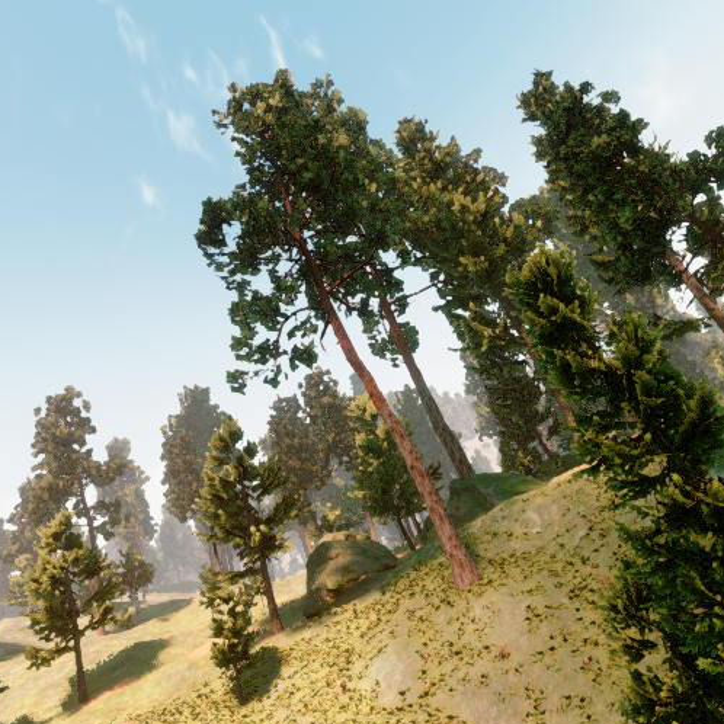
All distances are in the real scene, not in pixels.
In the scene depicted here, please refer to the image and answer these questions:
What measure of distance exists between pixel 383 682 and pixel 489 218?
46.5 m

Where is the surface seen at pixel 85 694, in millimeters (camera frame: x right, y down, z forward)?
(-20801, 24628, 37026)

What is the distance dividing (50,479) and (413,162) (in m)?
64.4

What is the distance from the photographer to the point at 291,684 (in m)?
28.6

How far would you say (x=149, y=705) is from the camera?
3210 centimetres

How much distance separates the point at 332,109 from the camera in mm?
57587

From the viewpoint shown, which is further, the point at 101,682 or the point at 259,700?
the point at 101,682

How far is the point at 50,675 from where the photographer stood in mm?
44348

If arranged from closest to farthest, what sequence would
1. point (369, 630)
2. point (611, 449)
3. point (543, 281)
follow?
point (611, 449), point (543, 281), point (369, 630)

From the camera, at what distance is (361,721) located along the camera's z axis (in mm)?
23089

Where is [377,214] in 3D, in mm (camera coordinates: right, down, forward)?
(1319, -12902, 39026)

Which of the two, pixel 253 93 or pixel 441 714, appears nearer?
pixel 441 714

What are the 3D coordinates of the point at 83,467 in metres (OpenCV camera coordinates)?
(-38.90, 14.25, 66.20)

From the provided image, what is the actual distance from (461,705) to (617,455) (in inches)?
715

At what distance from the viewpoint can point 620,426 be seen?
36.3 feet

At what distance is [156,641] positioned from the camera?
4474 centimetres

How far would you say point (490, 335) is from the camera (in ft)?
149

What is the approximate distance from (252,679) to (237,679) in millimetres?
2526

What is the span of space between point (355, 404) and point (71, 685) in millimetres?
36490

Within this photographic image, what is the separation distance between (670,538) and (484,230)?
4956cm

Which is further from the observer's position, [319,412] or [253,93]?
[319,412]

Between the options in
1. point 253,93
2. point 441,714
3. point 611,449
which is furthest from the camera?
point 253,93

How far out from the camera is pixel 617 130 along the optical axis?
26.5m
